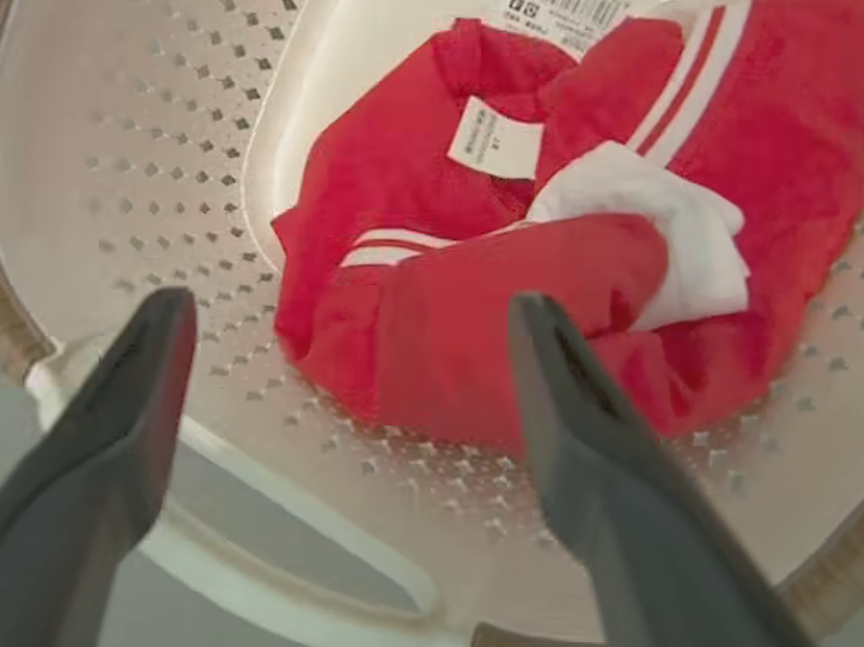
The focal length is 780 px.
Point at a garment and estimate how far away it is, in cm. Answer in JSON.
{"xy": [700, 168], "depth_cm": 25.2}
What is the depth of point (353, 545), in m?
0.180
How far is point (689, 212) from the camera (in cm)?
22.4
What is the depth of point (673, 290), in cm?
21.9
